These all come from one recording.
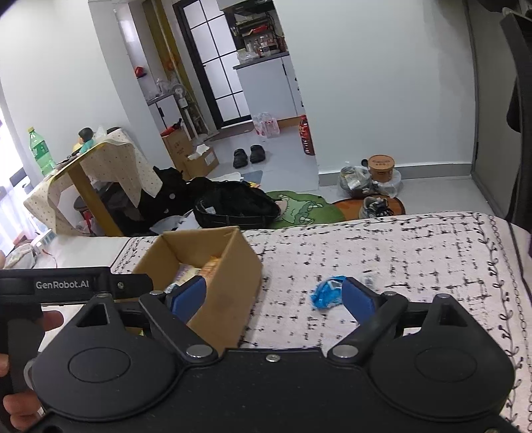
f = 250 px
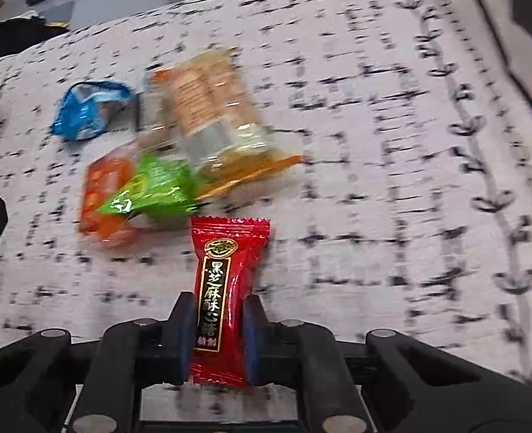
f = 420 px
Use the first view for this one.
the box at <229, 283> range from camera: 0.28 m
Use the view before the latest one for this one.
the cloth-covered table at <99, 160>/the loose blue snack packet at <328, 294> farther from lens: the cloth-covered table
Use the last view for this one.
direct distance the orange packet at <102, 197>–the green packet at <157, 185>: 0.03 m
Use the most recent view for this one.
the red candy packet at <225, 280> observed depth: 0.14 m
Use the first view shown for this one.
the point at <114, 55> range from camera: 1.17 m
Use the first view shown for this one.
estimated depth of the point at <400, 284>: 0.26 m
